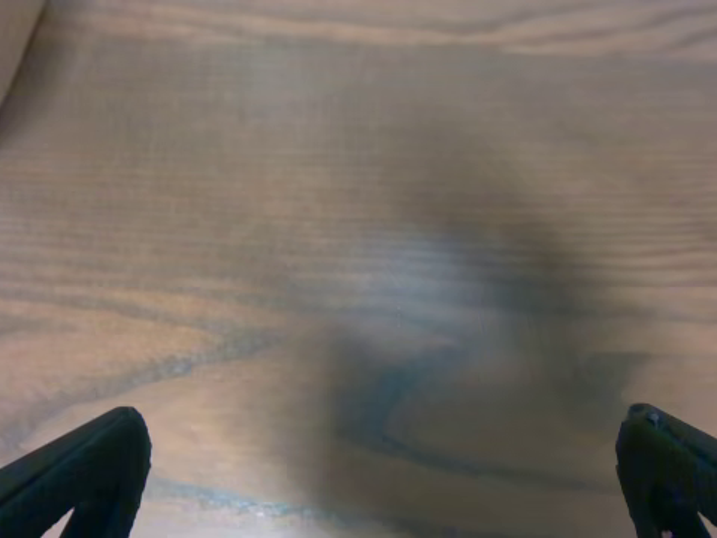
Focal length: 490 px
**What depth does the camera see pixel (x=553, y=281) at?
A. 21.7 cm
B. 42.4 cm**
A. 21.7 cm

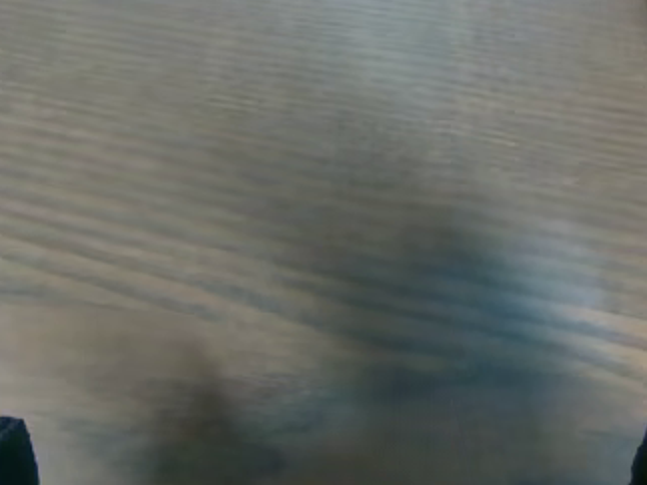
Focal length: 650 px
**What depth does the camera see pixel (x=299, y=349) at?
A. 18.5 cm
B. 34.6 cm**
A. 18.5 cm

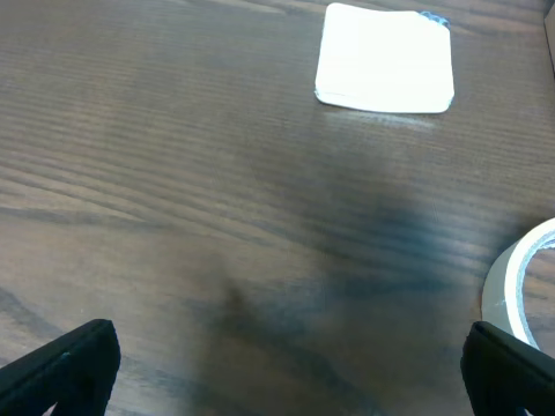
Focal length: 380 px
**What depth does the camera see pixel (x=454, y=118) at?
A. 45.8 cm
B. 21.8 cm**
B. 21.8 cm

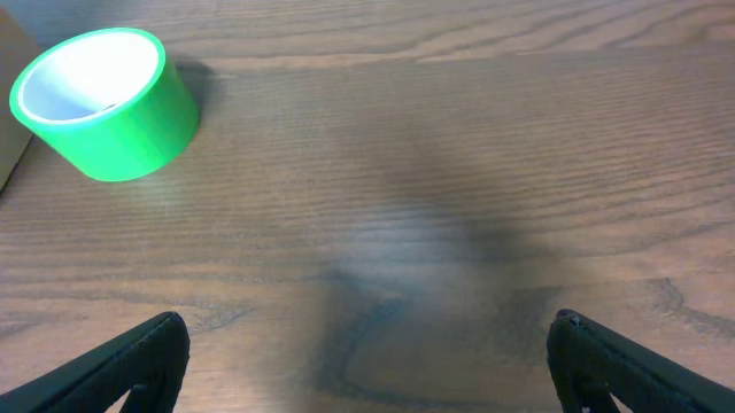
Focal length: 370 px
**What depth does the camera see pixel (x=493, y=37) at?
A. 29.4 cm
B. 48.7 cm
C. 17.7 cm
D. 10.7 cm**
A. 29.4 cm

